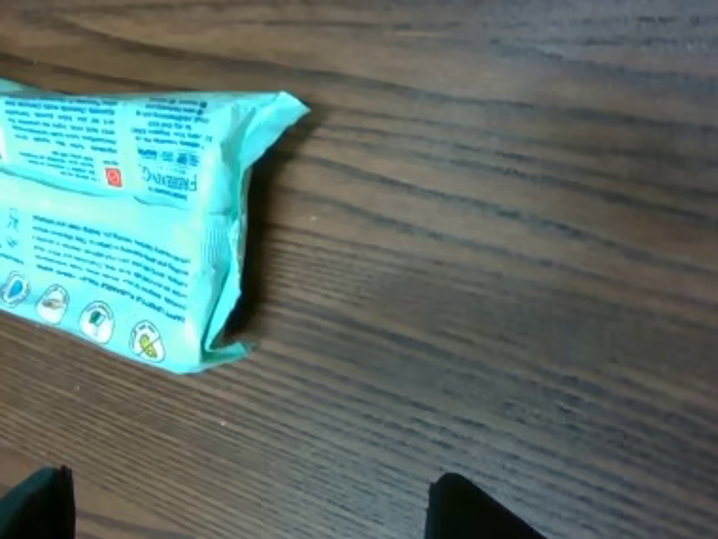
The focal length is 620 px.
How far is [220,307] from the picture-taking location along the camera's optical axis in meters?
0.152

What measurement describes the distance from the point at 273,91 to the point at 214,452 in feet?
0.367

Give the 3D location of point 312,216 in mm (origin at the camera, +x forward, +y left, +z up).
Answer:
(165, 13, 14)

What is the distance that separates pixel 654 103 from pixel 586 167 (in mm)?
17

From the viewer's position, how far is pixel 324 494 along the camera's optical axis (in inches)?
7.08

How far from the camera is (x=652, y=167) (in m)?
0.140

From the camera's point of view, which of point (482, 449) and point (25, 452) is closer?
point (482, 449)

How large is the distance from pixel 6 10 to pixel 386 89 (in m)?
0.130

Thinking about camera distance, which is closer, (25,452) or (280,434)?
(280,434)

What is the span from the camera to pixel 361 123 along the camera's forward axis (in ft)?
0.513

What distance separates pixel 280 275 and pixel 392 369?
4.0 cm

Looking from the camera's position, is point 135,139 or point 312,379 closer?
point 135,139

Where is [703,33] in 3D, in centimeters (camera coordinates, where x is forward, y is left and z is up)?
(13.3, -6.7, 4.6)

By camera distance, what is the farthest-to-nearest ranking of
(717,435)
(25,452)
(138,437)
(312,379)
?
(25,452) > (138,437) > (312,379) > (717,435)

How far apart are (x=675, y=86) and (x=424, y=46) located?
52 mm

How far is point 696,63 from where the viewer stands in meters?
0.134

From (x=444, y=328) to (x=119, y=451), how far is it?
12.3cm

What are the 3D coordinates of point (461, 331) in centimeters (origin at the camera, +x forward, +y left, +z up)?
(15.8, -2.5, -1.6)

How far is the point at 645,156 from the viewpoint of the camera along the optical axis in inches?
5.51

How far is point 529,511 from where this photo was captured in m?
0.162

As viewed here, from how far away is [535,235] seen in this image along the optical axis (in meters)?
0.149

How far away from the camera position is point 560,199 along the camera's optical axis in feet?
0.480

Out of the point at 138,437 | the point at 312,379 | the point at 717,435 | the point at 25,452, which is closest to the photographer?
the point at 717,435
